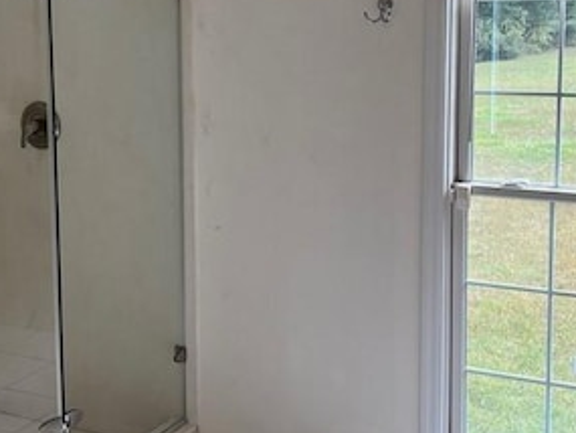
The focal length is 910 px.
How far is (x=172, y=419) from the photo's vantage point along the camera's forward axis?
9.92 feet

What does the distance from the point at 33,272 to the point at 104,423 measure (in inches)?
20.5

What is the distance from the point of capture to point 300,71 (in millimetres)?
2603

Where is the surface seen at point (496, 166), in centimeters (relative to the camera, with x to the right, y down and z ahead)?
(57, -14, 247)

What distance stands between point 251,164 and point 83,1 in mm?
687

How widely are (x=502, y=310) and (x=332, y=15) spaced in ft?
3.10

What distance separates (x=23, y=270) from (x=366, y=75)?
1.13 metres

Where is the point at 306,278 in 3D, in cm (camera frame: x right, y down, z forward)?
(5, 18, 273)

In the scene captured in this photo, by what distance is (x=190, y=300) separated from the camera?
2.95 m

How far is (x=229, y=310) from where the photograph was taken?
289 centimetres

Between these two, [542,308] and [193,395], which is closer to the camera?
[542,308]

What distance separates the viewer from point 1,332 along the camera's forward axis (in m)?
2.68

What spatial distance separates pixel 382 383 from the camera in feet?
8.78

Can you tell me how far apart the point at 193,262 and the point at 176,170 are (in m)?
0.29

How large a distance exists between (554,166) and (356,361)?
80 centimetres

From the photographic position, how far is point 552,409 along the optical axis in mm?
2561

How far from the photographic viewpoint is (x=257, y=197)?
9.05ft

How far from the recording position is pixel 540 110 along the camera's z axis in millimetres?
2378

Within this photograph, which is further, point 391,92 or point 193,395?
point 193,395

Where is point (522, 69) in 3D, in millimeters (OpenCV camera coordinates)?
(618, -386, 2370)
